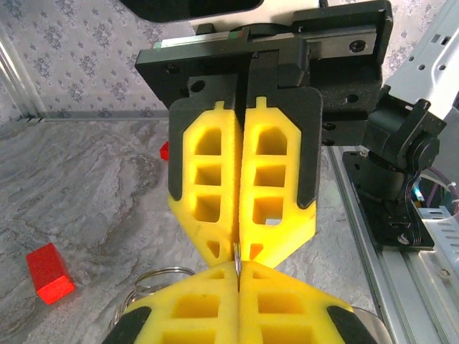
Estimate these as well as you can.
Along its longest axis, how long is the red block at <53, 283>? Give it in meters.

approximately 0.06 m

